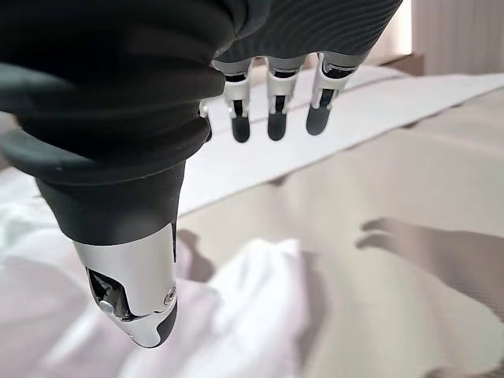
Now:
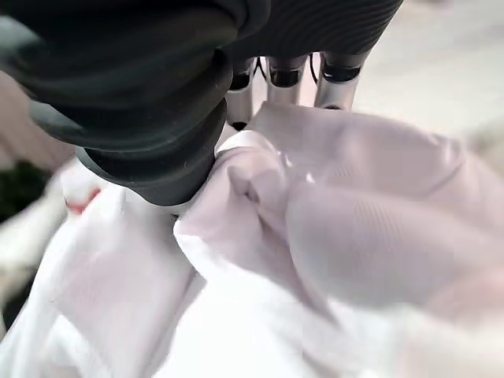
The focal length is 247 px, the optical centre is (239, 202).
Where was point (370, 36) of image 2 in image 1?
on the gripper
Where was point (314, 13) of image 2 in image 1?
on the gripper
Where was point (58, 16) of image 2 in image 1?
on the gripper
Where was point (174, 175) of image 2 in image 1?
on the gripper
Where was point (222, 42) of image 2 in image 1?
on the gripper
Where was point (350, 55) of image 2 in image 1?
on the gripper
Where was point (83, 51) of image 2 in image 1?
on the gripper
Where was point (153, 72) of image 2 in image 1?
on the gripper
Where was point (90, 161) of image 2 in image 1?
on the gripper
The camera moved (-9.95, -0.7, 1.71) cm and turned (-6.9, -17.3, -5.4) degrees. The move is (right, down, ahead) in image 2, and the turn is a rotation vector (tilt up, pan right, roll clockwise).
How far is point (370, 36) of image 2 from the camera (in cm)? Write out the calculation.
Match in image 1: it moves with the camera, so can't triangulate
Depth by eye ≈ 8.1 cm
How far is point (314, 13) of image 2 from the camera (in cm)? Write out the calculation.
Match in image 1: it moves with the camera, so can't triangulate
Depth by eye ≈ 7.3 cm
